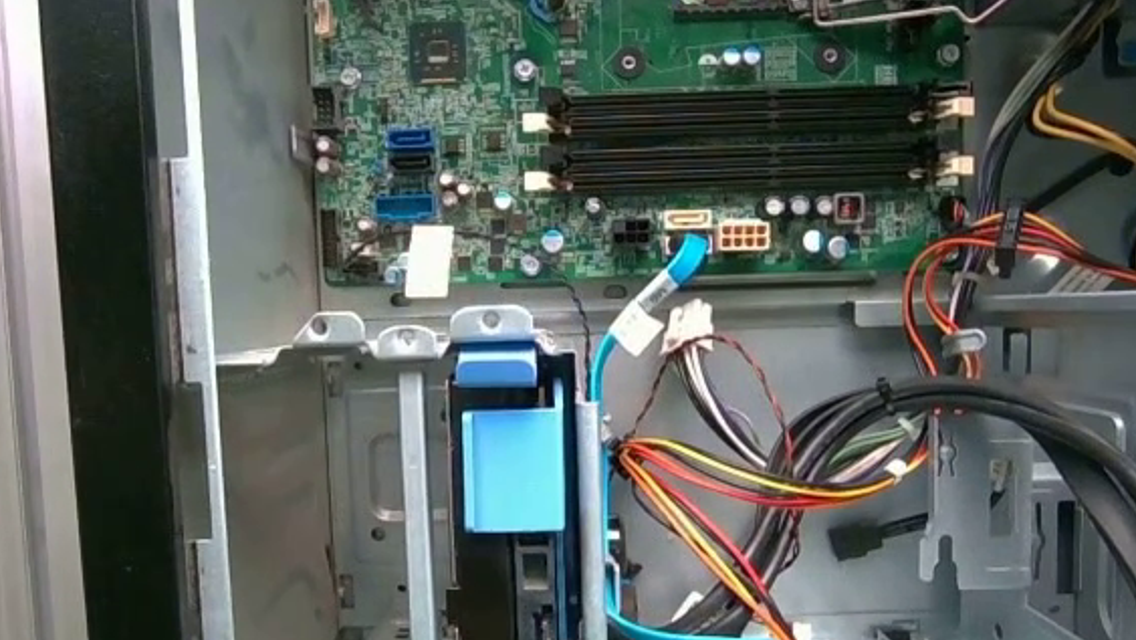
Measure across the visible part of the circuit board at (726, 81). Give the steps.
Real span ~ 24.1 cm
Edges: (313, 81), (959, 81)
Span in the image = 959 - 313 = 646 px
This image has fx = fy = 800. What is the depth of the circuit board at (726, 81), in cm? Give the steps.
Depth = focal length * real span / span in the image = 800 * 24.1 / 646 = 29.8 cm
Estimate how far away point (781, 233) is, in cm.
29.9
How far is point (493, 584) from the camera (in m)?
0.175
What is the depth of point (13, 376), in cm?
33.1
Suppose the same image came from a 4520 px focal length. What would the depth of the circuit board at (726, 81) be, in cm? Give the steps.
Depth = focal length * real span / span in the image = 4520 * 24.1 / 646 = 168.6 cm
